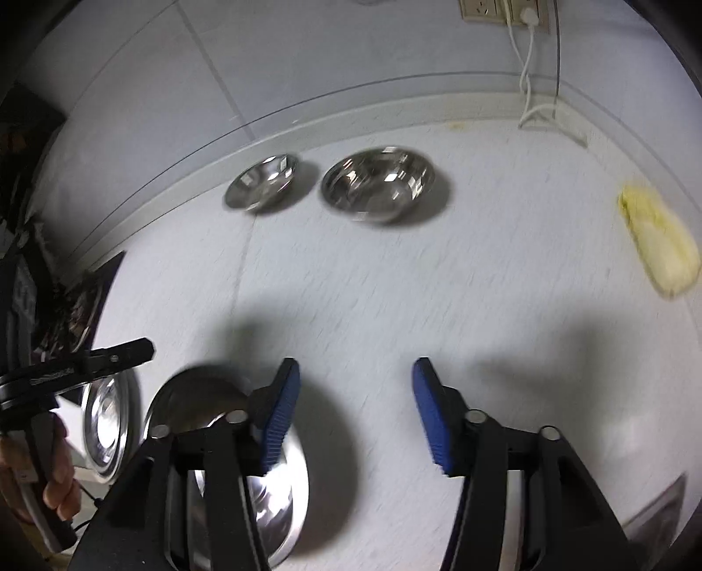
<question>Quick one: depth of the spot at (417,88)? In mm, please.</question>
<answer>321 mm.</answer>
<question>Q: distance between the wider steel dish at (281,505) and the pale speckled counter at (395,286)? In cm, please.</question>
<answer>21.5 cm.</answer>
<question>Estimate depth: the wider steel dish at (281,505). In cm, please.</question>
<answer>16.5 cm.</answer>
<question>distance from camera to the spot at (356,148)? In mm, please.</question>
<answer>373 mm.</answer>
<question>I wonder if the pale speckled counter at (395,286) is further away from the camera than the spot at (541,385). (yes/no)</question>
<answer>Yes.</answer>
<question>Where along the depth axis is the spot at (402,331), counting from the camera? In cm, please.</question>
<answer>21.4 cm.</answer>
